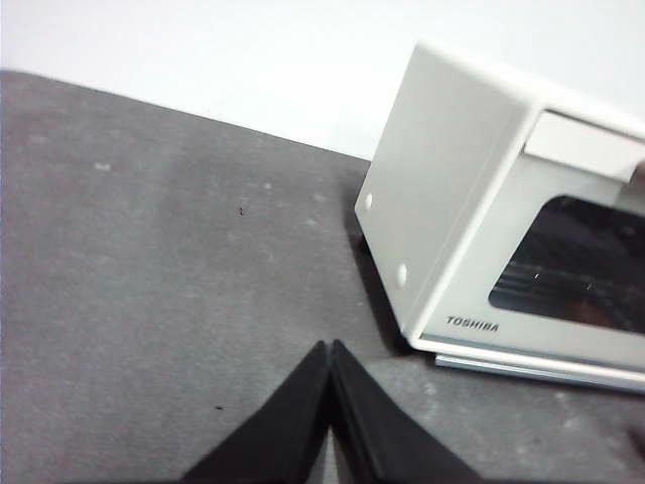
pixel [494, 392] distance to camera = 13.8 in
pixel [184, 86] depth estimate = 26.0 in
measured depth of pixel [314, 57] = 26.2 in
excess range of pixel [393, 79] relative to pixel [20, 456] = 19.3 in
distance from camera to pixel [53, 388] = 9.5 in
depth reading for pixel [116, 336] = 11.2 in
